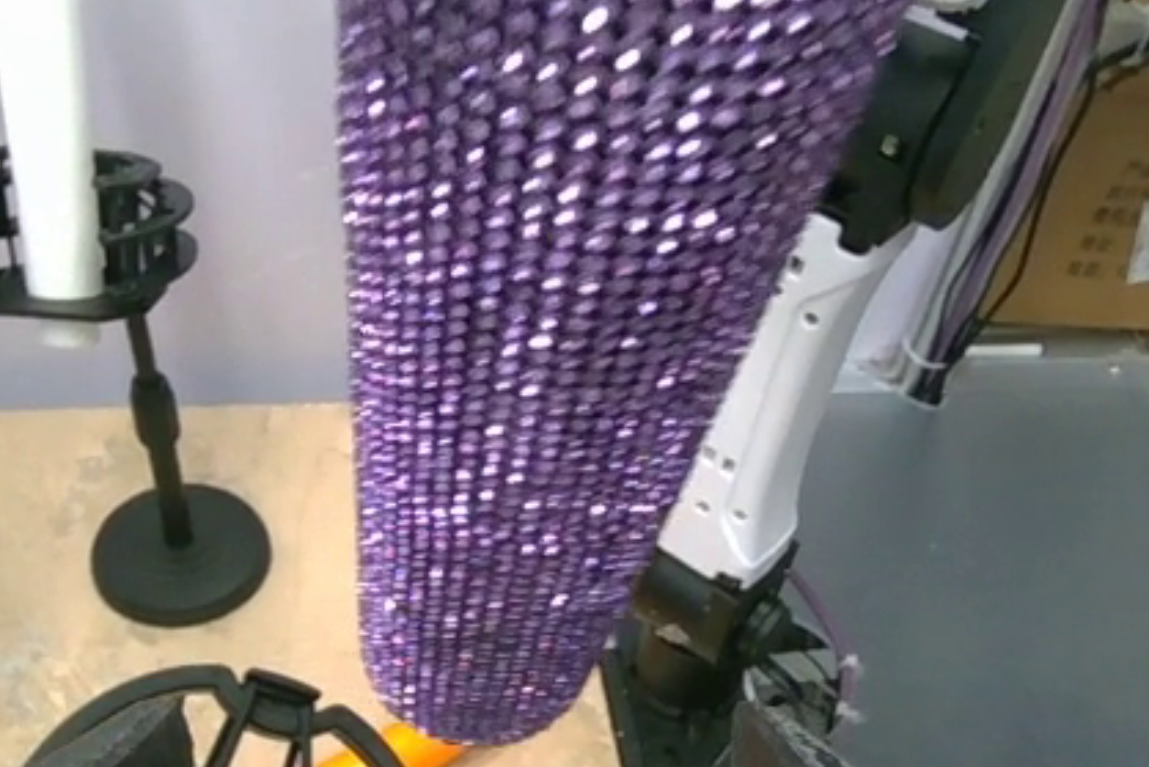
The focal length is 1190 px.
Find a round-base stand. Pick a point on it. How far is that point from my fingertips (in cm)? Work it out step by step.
Where the fingertips would meet: at (457, 729), depth ≈ 14.8 cm
Round-base stand: at (174, 586), depth ≈ 72.0 cm
Forward = object depth - fingertip depth = 72.0 - 14.8 = 57.2 cm
Right of the fingertips ≈ -20.4 cm
Down from the fingertips ≈ 0.7 cm
Straight-line distance = sqrt(forward^2 + right^2 + down^2) = sqrt(57.2^2 + (-20.4)^2 + 0.7^2) = 60.7 cm
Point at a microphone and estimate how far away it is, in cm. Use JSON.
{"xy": [619, 23], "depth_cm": 7.9}
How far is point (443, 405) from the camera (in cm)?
11.1
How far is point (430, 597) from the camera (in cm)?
13.9
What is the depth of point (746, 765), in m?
0.139
